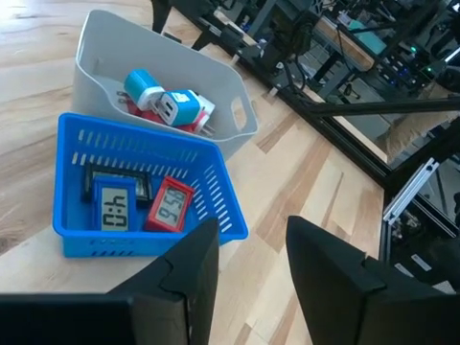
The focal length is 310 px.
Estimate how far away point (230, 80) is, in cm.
41.9
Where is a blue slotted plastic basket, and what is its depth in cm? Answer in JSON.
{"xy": [102, 142], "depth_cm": 27.9}
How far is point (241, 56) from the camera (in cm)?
64.6
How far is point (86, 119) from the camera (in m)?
0.258
